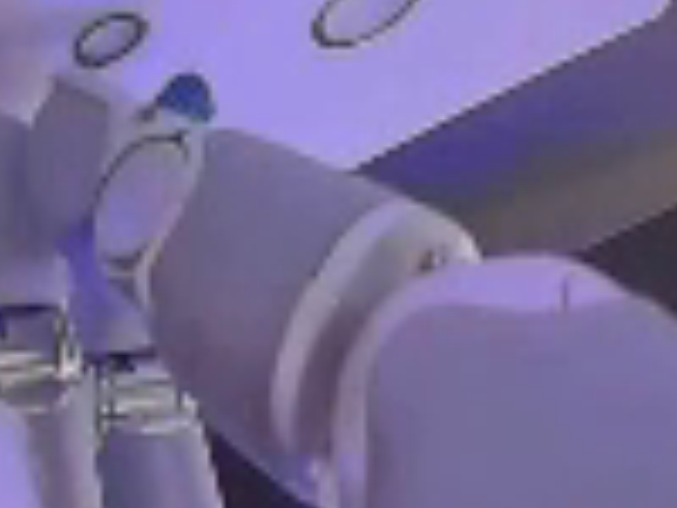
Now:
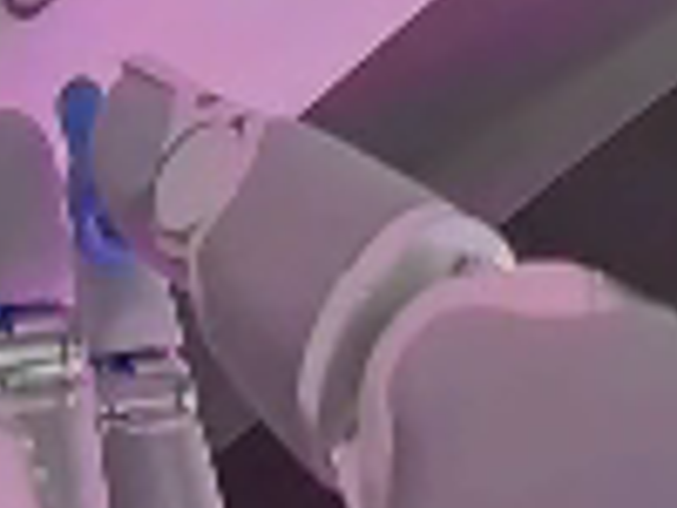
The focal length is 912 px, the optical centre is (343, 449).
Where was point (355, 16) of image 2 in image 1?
[377, 122]
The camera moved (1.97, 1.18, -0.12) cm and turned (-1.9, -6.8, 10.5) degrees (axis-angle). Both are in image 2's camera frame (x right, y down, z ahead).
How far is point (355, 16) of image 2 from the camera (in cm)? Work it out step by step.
Same point in image 1: (377, 122)
Lens distortion: too large to triangulate
Depth by eye ≈ 23.1 cm
